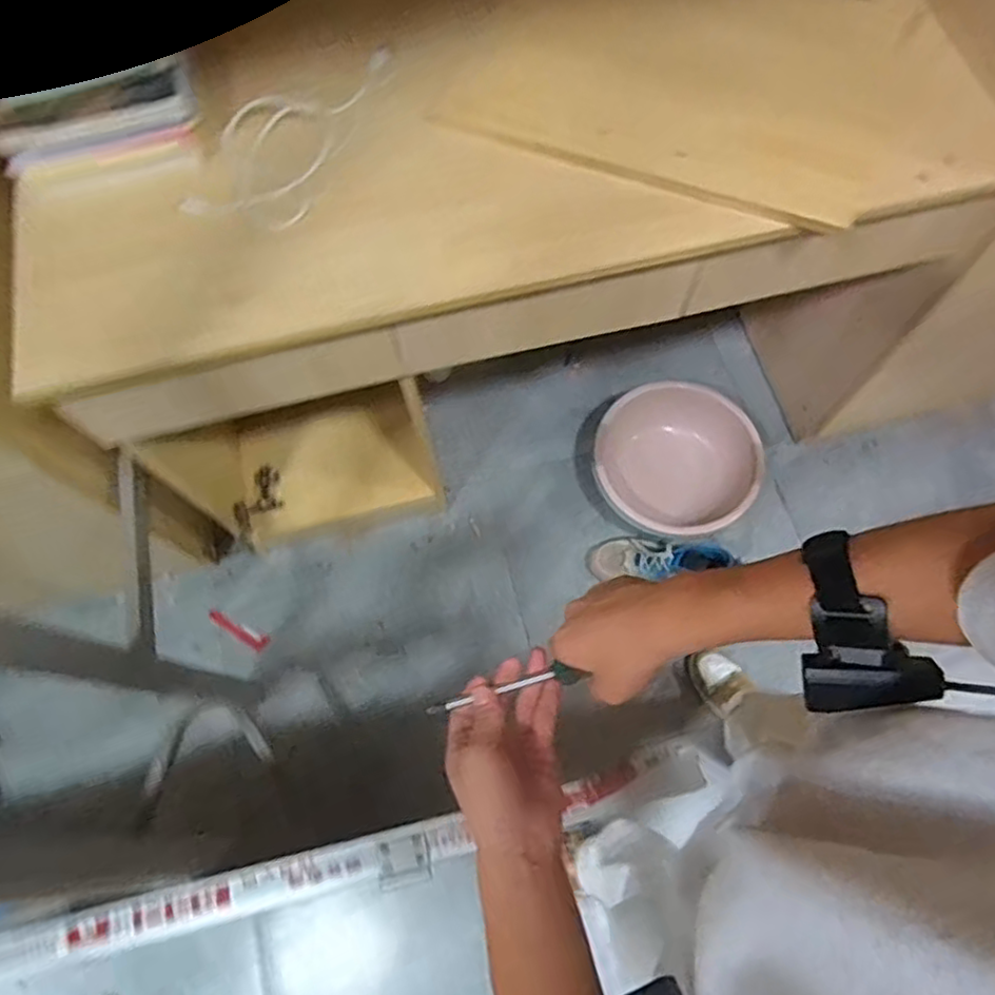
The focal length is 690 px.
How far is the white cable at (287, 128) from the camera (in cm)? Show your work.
Endpoints: (385, 46), (273, 230)
Actual span ~ 26.2 cm
Apparent span = sqrt((385 - 273)**2 + (230 - 46)**2) = 215 px
Distance from the camera = focal length * actual span / apparent span = 690 * 26.2 / 215 = 84.1 cm
